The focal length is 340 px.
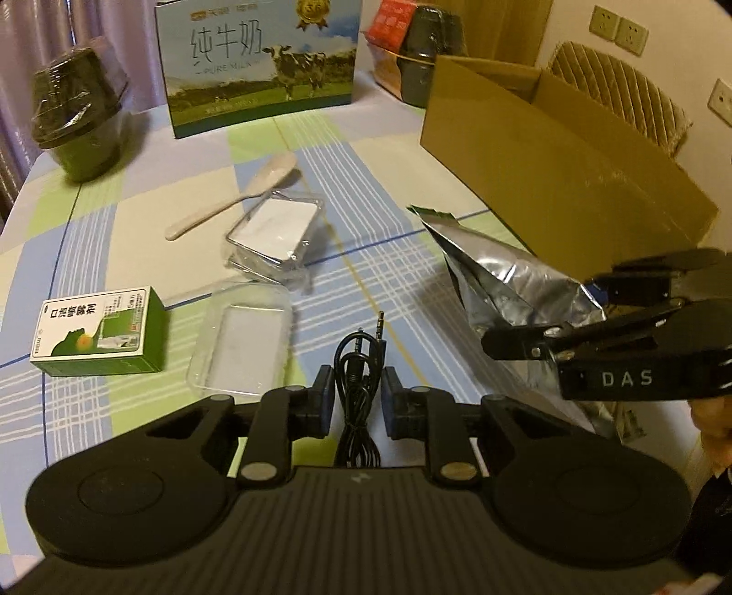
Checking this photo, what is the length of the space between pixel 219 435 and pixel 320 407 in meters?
0.036

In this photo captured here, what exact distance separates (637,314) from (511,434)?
88mm

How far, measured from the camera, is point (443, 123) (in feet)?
1.177

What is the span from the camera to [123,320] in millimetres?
194

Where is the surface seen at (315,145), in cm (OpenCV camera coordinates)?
(-5.5, -18.1, 39.3)

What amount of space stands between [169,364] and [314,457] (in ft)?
0.395

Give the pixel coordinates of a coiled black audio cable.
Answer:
(358, 362)

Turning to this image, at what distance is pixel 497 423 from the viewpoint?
0.079 m

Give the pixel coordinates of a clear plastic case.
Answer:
(275, 234)

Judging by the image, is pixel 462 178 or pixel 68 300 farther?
pixel 462 178

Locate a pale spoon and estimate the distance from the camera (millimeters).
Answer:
[238, 195], 318 millimeters

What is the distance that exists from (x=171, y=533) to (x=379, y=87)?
0.653 metres

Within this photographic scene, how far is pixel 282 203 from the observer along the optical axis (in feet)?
0.886

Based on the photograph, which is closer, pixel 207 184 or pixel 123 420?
pixel 123 420

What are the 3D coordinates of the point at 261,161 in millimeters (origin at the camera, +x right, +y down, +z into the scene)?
(-113, -149, 362)

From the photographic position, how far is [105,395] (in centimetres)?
18.8

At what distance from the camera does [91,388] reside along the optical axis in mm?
188

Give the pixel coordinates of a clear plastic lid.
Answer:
(243, 353)

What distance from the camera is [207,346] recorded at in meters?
0.225

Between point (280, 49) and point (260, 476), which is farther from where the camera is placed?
point (280, 49)

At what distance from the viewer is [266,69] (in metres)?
0.373
